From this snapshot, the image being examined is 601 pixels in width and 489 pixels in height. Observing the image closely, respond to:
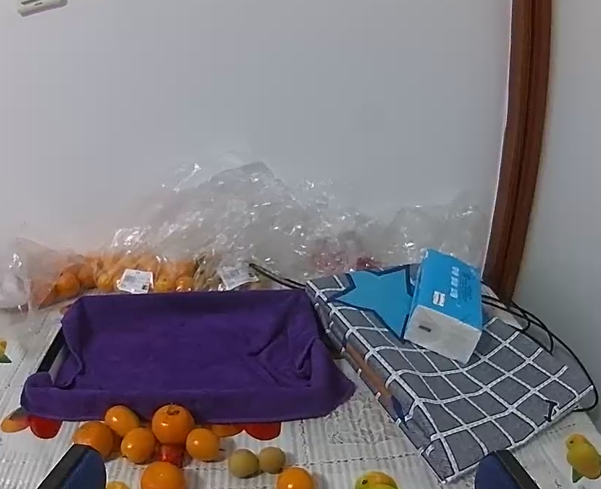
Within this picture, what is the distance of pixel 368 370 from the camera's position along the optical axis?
0.47 meters

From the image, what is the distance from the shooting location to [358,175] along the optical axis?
748mm

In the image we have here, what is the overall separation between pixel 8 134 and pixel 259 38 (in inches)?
17.84

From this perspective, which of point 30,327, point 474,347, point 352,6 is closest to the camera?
point 474,347

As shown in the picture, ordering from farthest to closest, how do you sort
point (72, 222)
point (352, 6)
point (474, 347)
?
point (72, 222)
point (352, 6)
point (474, 347)

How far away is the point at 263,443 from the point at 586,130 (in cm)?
62.9

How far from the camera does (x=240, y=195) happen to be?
0.72 meters

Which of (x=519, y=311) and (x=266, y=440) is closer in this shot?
(x=266, y=440)

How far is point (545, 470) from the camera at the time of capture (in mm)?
360

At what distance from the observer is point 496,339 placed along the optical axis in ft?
1.75

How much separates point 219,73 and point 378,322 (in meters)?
0.45

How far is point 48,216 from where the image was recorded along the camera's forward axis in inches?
27.83

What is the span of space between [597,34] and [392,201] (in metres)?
0.46

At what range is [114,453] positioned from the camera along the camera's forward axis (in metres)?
0.38

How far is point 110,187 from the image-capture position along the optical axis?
0.70 meters

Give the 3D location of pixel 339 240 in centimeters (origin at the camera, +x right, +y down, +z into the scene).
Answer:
(6.2, -0.7, 72.1)

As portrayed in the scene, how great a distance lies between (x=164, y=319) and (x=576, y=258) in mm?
630

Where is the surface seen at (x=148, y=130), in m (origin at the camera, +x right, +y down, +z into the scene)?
(-0.243, -0.192, 0.682)

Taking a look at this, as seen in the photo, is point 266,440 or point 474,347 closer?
point 266,440

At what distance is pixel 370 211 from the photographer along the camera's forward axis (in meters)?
0.76

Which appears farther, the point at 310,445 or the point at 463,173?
the point at 463,173

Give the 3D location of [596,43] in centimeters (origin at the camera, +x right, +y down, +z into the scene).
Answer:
(43.4, -32.3, 51.1)

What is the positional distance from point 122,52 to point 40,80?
0.490 ft
